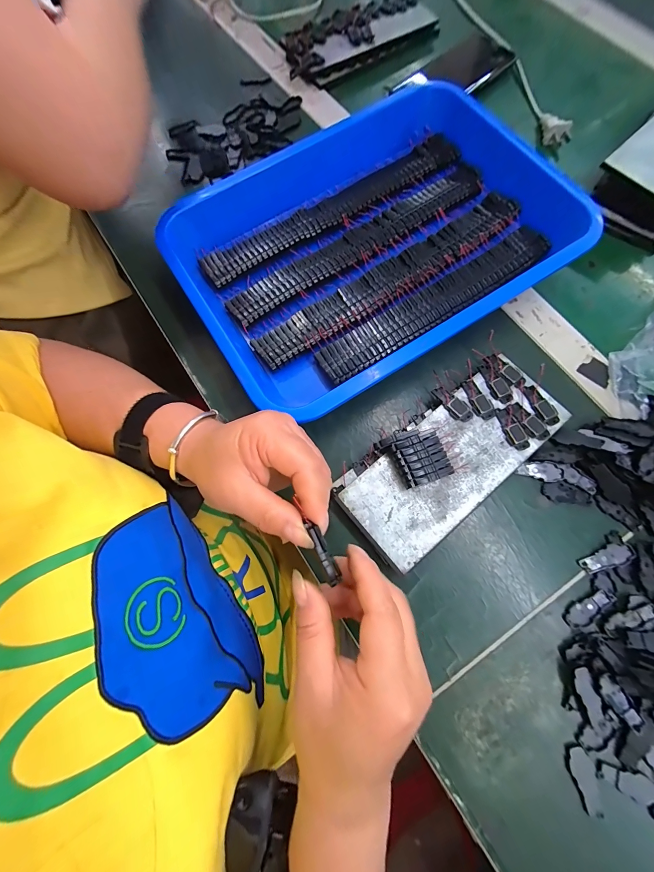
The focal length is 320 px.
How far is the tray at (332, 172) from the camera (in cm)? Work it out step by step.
Edges: (210, 336), (525, 143)
Actual size: about 36.9 cm
Size in pixels = sqrt((525 - 210)^2 + (336 - 143)^2) = 369 px
Depth = focal length * actual size / size in pixels = 320 * 36.9 / 369 = 32.0 cm
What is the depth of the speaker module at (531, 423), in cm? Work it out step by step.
Edges: (510, 405), (545, 439)
Actual size: about 4.1 cm
Size in pixels = sqrt((545 - 510)^2 + (439 - 405)^2) = 49 px
Depth = focal length * actual size / size in pixels = 320 * 4.1 / 49 = 26.8 cm
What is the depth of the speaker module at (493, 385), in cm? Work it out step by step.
Edges: (484, 361), (507, 403)
Actual size: about 4.2 cm
Size in pixels = sqrt((507 - 484)^2 + (403 - 361)^2) = 48 px
Depth = focal length * actual size / size in pixels = 320 * 4.2 / 48 = 28.0 cm
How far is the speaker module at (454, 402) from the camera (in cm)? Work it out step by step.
Edges: (436, 387), (468, 420)
Actual size: about 4.0 cm
Size in pixels = sqrt((468 - 436)^2 + (420 - 387)^2) = 46 px
Depth = focal length * actual size / size in pixels = 320 * 4.0 / 46 = 27.8 cm
